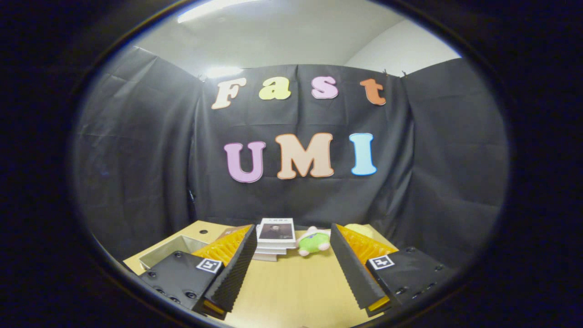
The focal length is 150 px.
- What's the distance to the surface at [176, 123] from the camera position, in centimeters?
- 78.7 cm or so.
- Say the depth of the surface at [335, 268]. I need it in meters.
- Somewhere near 0.440 m.
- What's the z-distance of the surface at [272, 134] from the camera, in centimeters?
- Maybe 96.0 cm.
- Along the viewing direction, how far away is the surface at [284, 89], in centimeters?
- I'd say 94.7 cm.
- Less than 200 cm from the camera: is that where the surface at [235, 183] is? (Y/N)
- Y
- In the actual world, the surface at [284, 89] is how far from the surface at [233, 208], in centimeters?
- Around 106.8 cm.
